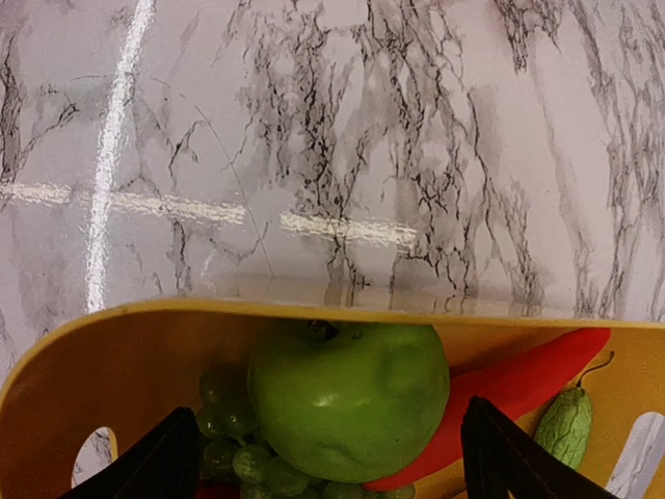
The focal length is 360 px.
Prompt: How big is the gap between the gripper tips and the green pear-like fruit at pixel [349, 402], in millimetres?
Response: Roughly 10 mm

